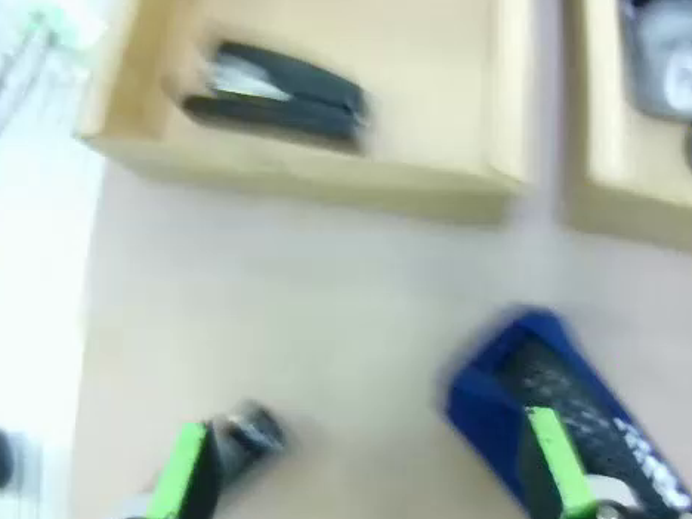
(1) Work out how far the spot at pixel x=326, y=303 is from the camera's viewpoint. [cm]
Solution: approx. 32.5 cm
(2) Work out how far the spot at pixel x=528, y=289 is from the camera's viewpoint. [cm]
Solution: approx. 30.7 cm
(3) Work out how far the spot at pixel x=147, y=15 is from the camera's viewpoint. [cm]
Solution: approx. 29.9 cm
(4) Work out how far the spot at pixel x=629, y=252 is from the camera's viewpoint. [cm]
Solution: approx. 29.9 cm
